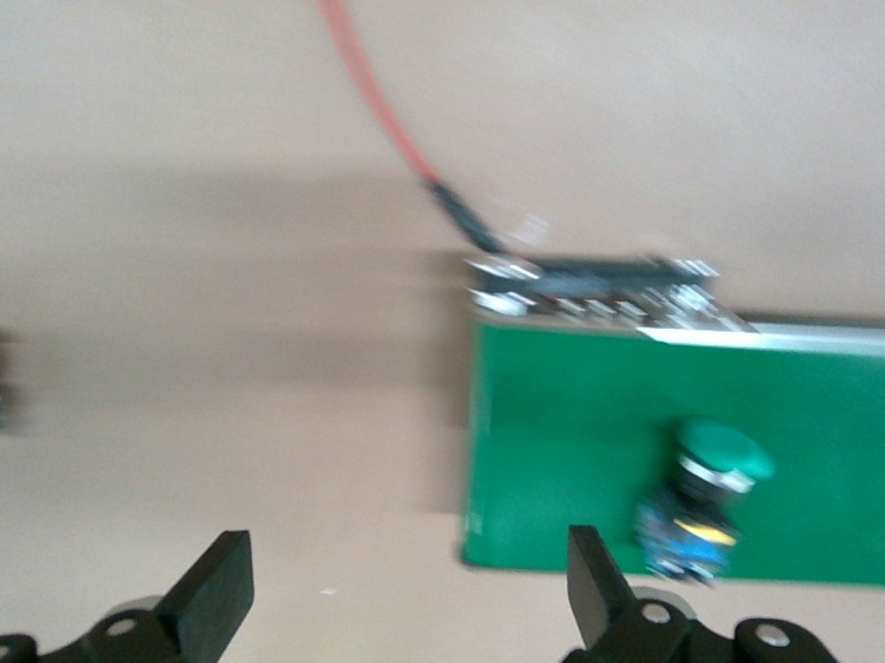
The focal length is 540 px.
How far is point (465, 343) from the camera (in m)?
0.329
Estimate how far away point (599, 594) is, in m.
0.117
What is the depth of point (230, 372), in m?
0.340
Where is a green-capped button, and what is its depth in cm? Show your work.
Position in the image: (721, 448)
Edges: (715, 470), (735, 430)
Size in pixels = √((735 - 715)² + (470 - 430)²) = 45 px
Real size ≈ 2.3 cm
Distance from the camera = focal length · real size / size in pixels = 540 · 2.3 / 45 = 27.6 cm
